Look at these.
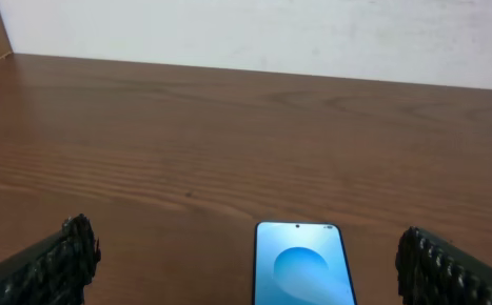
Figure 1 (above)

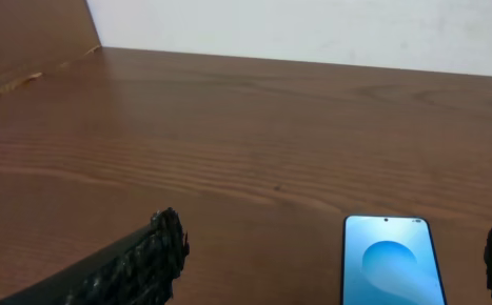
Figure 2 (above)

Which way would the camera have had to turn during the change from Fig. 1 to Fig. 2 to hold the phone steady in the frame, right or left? right
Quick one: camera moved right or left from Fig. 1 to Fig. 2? left
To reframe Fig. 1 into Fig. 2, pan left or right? left
